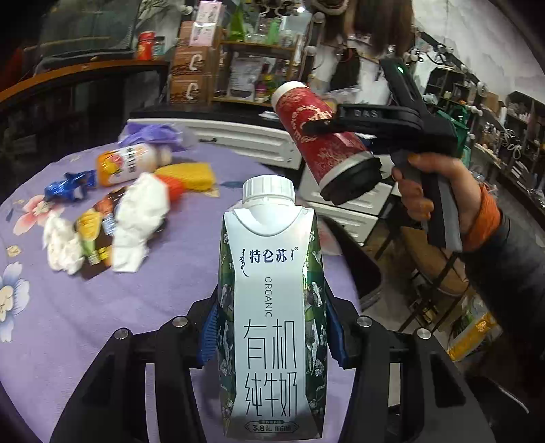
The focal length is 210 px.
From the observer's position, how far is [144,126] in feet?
0.975

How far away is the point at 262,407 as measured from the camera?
57mm

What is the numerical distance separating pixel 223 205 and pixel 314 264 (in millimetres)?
237

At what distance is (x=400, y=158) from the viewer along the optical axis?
18.1cm

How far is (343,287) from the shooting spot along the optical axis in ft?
0.732

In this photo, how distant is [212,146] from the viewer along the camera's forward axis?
0.475m

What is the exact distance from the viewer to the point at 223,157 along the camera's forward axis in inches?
17.10

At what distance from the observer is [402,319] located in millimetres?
970

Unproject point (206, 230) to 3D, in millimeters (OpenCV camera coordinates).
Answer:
(-82, 2, 251)

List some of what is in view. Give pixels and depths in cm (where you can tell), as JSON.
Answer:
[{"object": "organic milk carton", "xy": [269, 307], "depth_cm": 7.2}, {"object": "blue wrapper", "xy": [68, 189]}, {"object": "purple floral tablecloth", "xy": [85, 324]}, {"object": "drink bottle", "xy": [129, 164], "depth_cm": 27.4}]

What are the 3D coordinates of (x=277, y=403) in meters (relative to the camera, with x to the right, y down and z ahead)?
(0.002, 0.066, 0.058)

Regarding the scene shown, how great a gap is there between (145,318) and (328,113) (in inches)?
11.29

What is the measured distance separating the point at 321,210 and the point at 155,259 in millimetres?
822

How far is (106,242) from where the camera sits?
183mm

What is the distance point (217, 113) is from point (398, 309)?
1374 millimetres

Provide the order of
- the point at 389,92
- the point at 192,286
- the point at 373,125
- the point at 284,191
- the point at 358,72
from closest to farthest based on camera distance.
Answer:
1. the point at 284,191
2. the point at 373,125
3. the point at 192,286
4. the point at 358,72
5. the point at 389,92

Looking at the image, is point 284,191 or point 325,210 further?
point 325,210

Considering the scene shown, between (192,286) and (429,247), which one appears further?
(429,247)
